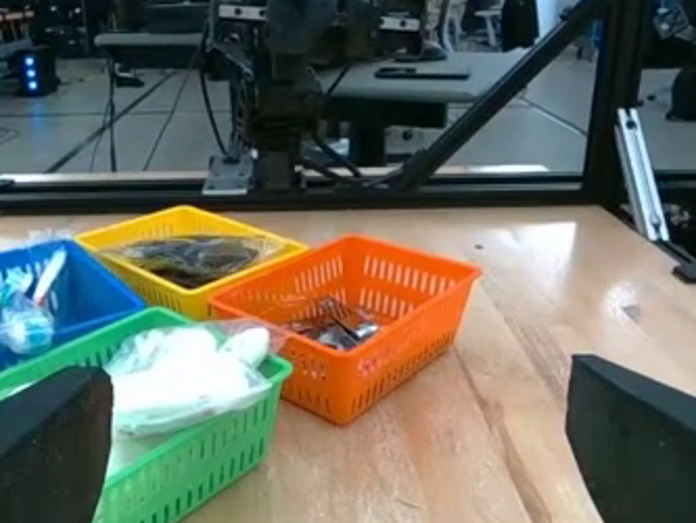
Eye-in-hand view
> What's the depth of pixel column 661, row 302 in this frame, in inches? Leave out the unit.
21.7
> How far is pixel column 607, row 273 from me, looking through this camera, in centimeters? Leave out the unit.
60.5
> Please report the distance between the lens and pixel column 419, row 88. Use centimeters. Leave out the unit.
117.2
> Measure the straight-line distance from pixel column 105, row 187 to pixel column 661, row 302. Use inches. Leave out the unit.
23.7
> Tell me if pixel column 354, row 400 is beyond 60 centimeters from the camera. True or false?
false
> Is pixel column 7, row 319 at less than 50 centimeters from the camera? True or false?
true
